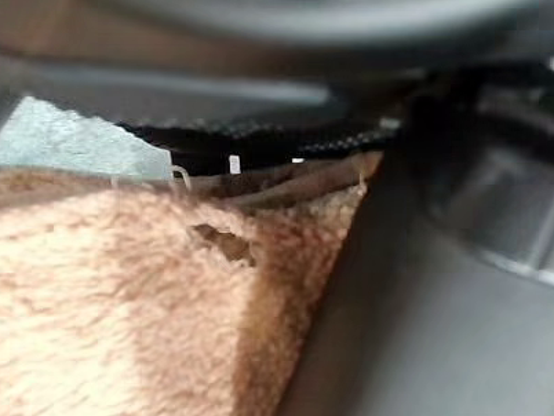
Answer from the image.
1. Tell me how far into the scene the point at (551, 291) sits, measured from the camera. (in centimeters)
around 5.1 cm
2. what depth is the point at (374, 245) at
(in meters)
around 0.062 m
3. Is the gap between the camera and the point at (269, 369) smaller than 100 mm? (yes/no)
yes
